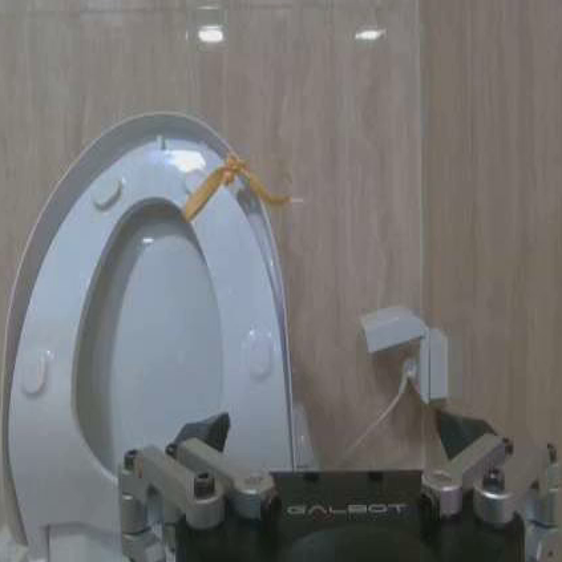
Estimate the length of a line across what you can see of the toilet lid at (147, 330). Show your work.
Physical size: about 36.0 cm
Edges: (5, 341), (283, 320)
Apparent size = sqrt((283 - 5)^2 + (341 - 320)^2) = 279 px
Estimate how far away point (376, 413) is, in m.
0.95
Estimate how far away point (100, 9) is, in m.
0.83
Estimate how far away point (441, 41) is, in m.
0.79
